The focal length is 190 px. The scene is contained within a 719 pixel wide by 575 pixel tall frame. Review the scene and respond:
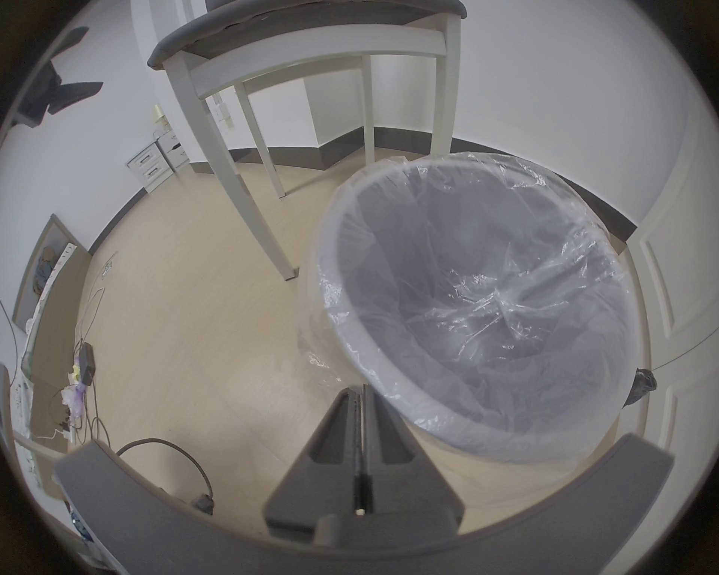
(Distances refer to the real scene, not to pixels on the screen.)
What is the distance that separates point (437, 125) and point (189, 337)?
652 millimetres

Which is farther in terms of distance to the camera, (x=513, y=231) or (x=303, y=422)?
(x=303, y=422)

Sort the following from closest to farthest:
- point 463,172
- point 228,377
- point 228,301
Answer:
point 463,172
point 228,377
point 228,301

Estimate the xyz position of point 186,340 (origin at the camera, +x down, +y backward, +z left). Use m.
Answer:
(0.122, -0.351, 0.406)

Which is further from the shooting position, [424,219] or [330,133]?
[330,133]

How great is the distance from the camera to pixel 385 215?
143 mm

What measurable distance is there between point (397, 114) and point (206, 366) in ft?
3.300

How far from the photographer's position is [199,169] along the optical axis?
99.8cm

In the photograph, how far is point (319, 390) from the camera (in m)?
0.280

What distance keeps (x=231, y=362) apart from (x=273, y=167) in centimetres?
55.1

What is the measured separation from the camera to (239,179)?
223 mm

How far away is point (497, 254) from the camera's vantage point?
181 mm

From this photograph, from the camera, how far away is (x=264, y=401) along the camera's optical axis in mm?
275

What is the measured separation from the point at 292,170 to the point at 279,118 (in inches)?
8.75

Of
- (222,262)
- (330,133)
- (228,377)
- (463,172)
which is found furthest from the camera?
(330,133)

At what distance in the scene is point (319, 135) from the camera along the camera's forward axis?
1.882 ft

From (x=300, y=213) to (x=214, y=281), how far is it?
0.305m

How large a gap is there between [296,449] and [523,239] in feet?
1.298

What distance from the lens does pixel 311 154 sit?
0.633 m

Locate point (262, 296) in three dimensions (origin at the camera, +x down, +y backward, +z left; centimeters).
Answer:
(1.7, -39.0, 20.8)

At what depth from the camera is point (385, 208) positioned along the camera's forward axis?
0.141 meters

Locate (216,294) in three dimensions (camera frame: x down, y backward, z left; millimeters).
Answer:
(14, -412, 354)

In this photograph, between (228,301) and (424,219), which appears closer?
(424,219)
